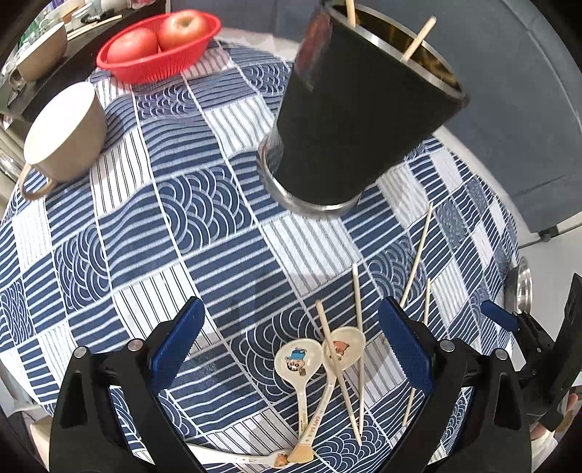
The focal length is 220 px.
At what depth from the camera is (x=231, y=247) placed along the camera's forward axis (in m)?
0.185

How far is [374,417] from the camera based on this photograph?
0.174 meters

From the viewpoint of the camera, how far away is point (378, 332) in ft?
0.657

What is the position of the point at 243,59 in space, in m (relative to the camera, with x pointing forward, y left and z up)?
(0.250, 0.069, 0.264)

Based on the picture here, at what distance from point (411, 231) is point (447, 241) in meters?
0.080

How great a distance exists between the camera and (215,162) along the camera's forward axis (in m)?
0.199

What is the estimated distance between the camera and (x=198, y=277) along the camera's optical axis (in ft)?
0.560

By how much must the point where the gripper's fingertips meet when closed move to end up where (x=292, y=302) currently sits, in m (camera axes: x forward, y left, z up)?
(0.056, -0.003, -0.022)

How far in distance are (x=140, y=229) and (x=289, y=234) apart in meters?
0.135

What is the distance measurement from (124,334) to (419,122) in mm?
259

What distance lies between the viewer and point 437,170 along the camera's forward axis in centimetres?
29.5

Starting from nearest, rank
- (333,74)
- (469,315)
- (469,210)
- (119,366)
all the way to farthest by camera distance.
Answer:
(119,366) < (333,74) < (469,315) < (469,210)

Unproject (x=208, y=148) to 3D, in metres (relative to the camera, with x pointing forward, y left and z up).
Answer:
(0.200, 0.080, 0.087)

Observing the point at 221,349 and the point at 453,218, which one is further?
the point at 453,218

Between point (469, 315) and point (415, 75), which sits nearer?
point (415, 75)

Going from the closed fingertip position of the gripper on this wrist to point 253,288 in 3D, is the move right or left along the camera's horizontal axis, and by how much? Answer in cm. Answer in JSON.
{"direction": "left", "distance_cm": 3.0}

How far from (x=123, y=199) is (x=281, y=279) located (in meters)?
0.166

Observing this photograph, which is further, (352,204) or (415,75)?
(352,204)

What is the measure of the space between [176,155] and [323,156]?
5.60 inches

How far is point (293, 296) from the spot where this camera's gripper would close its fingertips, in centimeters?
6.0

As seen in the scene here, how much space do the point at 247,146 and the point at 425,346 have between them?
0.721ft

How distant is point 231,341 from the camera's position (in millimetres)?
165

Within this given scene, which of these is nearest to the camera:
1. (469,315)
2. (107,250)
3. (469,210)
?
(107,250)

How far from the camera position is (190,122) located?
0.661 ft

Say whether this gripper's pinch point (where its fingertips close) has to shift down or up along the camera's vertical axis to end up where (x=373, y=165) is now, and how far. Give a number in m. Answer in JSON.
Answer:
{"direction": "up", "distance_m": 0.083}

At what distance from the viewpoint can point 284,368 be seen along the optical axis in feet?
0.542

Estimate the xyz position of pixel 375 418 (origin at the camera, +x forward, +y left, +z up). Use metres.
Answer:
(0.174, -0.096, -0.202)
